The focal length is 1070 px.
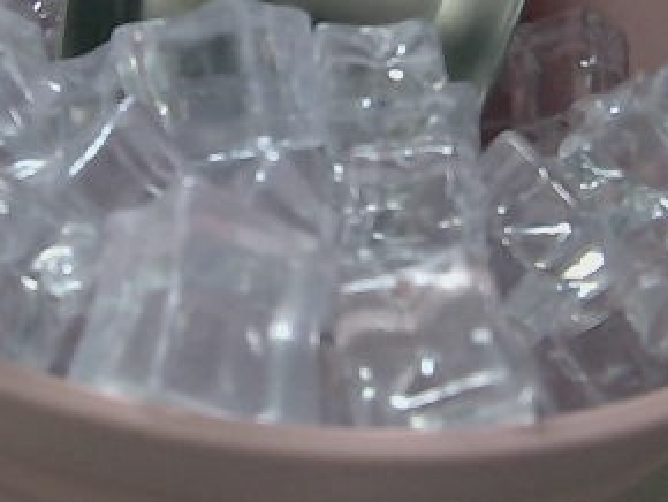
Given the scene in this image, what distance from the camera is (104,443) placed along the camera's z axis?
117 mm

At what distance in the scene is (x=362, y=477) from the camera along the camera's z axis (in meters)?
0.121

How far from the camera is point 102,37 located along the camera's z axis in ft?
0.663

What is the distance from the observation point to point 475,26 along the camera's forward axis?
0.736 feet

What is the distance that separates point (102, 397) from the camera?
11.5 cm

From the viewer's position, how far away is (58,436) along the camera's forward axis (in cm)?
11.8

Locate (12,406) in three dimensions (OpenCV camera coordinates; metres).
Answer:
(-0.035, 0.017, 0.115)

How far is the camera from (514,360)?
5.48 inches

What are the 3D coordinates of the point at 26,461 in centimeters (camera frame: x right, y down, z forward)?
(-3.6, 2.5, 12.5)

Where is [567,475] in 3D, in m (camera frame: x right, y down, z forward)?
(0.028, 0.027, 0.133)

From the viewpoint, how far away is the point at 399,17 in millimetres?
226

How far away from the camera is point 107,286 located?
0.136 m

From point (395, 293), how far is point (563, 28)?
11.5 centimetres
